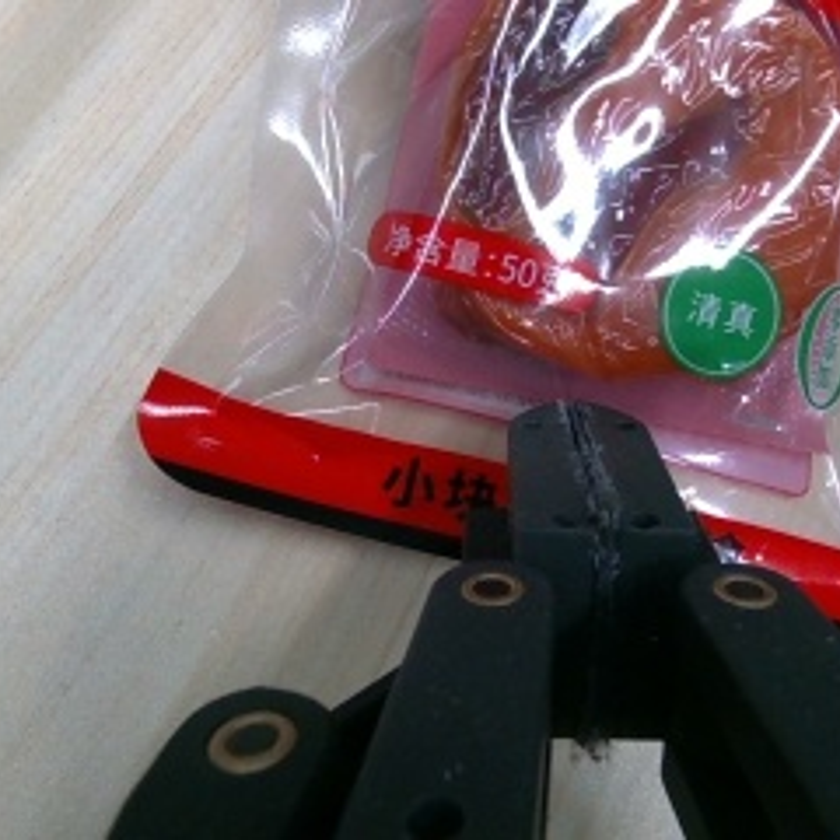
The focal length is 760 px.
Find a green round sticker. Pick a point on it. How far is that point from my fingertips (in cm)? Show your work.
Where the fingertips would meet: pixel (569, 471), depth ≈ 11.4 cm
Green round sticker: pixel (722, 302), depth ≈ 10.1 cm
Ahead = object depth - fingertip depth = 10.1 - 11.4 = -1.3 cm
Right of the fingertips ≈ 2.0 cm
Down from the fingertips ≈ -2.3 cm
Distance = √(ahead² + right² + down²) = √((-1.3)² + 2.0² + (-2.3)²) = 3.3 cm
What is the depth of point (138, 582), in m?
0.10
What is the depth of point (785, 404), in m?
0.11
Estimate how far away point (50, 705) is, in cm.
9.8
